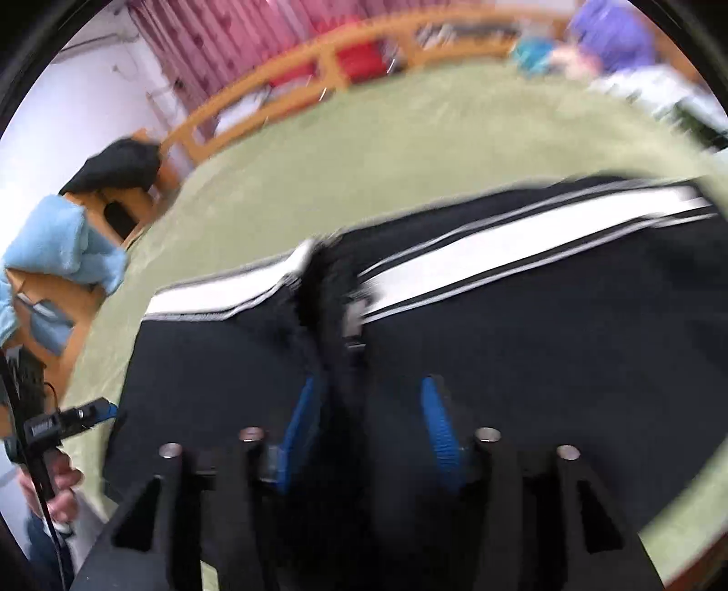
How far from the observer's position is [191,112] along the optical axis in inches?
66.11

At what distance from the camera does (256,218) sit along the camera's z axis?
0.378 metres

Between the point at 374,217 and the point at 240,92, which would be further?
the point at 240,92

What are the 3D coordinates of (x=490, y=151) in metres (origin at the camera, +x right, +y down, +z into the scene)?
(0.150, -0.198, 0.286)

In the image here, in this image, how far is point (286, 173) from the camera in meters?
0.452

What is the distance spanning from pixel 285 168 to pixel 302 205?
19.7 centimetres

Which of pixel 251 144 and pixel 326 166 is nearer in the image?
pixel 326 166

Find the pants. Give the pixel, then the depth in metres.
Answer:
(523, 363), 0.118 metres

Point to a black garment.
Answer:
(117, 167)

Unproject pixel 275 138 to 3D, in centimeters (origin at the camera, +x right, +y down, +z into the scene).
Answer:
(-28.6, -51.8, 69.9)

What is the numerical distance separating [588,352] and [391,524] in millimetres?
120

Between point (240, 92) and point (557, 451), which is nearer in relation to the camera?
point (557, 451)

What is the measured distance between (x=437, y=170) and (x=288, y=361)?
0.267m

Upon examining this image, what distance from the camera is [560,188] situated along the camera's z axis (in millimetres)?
145

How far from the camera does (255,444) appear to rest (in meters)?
0.070

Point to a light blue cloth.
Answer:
[58,246]

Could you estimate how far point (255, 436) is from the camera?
2.89 inches

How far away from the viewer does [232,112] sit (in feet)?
4.741

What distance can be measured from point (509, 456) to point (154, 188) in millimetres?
1459

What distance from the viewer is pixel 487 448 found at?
6.8cm
